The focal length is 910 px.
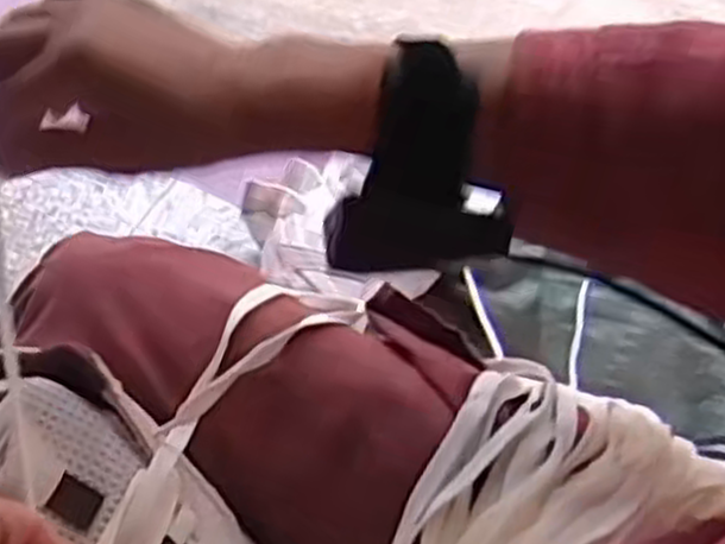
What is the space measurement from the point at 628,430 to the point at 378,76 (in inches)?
7.71

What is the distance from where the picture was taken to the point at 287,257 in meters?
0.857

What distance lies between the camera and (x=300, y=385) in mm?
419

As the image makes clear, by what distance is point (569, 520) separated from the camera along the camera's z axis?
1.249 feet

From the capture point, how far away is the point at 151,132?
14.03 inches

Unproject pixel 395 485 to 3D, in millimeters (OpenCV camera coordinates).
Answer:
(11, 90, 414)

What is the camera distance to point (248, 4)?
1.312m

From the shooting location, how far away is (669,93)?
36.1 centimetres

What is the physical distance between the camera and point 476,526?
0.381m

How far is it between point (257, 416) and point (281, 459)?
0.020 metres

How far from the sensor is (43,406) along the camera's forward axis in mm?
362

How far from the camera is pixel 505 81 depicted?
363 millimetres

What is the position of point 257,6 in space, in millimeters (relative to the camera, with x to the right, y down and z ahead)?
(-154, -394, 1315)

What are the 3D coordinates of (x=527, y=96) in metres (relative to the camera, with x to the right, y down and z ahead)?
(0.060, -0.068, 0.362)

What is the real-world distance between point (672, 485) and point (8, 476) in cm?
26.5
